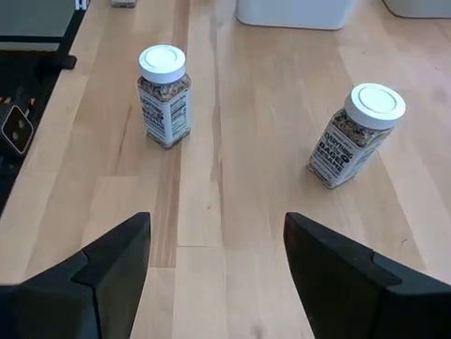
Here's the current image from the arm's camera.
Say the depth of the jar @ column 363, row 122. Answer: 10.1 in
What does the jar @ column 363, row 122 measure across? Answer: 1.9 in
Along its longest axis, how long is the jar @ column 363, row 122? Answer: 4.3 in
